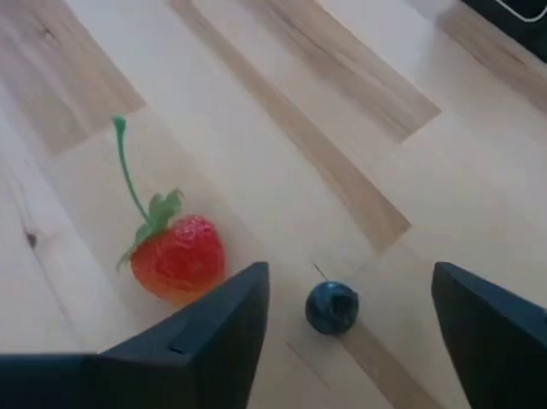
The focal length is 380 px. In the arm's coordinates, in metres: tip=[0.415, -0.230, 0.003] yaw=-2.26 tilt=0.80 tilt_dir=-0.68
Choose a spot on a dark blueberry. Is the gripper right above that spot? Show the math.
Dark blueberry: pixel (330, 308)
Going straight down, the gripper lands at: (356, 287)
Error right in the image ≈ -0.008 m
Error up in the image ≈ -0.009 m
Image right, in the arm's axes = (cos(yaw), sin(yaw)) = (cos(-2.26), sin(-2.26)) = (-0.636, -0.772)
Image up, in the arm's axes = (-sin(yaw), cos(yaw)) = (0.772, -0.636)
Move = error right × image right + error up × image up = -0.008 × (-0.636, -0.772) + (-0.009) × (0.772, -0.636) = (-0.002, 0.012) m
New position = tip + move = (0.415, -0.230) + (-0.002, 0.012) = (0.413, -0.218) m
Length of the move = √((-0.002)² + 0.012²) = 0.012 m
Lined up (within 0.02 m)? 0.012 < 0.02, so yes
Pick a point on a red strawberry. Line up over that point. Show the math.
Red strawberry: pixel (176, 255)
Going straight down, the gripper lands at: (356, 287)
Error right in the image ≈ -0.050 m
Error up in the image ≈ 0.004 m
Image right, in the arm's axes = (cos(yaw), sin(yaw)) = (cos(-2.26), sin(-2.26)) = (-0.636, -0.772)
Image up, in the arm's axes = (-sin(yaw), cos(yaw)) = (0.772, -0.636)
Move = error right × image right + error up × image up = -0.050 × (-0.636, -0.772) + 0.004 × (0.772, -0.636) = (0.035, 0.036) m
New position = tip + move = (0.415, -0.230) + (0.035, 0.036) = (0.450, -0.194) m
Length of the move = √(0.035² + 0.036²) = 0.050 m
Already lined up (within 0.02 m)? 0.050 ≥ 0.02, so no
